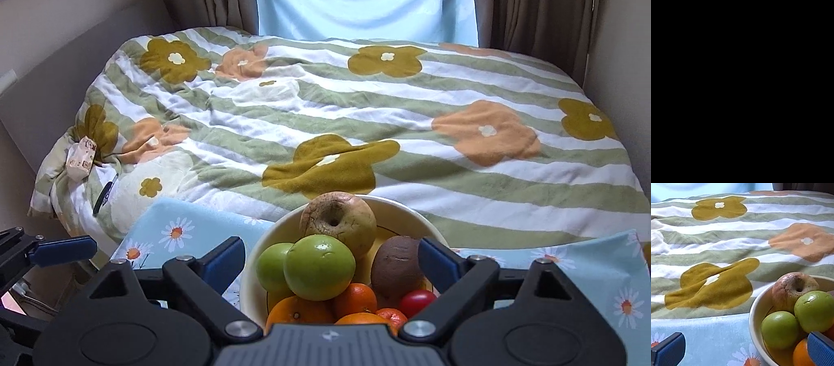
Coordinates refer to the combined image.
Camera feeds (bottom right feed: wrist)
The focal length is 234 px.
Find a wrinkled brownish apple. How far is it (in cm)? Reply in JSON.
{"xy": [792, 289], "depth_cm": 32.0}
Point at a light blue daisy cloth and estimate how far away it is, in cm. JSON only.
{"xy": [718, 347], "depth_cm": 32.3}
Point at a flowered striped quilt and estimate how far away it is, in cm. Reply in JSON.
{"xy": [687, 241], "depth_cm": 88.5}
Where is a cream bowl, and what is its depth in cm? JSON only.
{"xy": [754, 316], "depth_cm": 32.4}
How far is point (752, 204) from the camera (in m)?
1.086
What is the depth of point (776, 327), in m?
0.287
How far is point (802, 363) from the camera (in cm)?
25.6
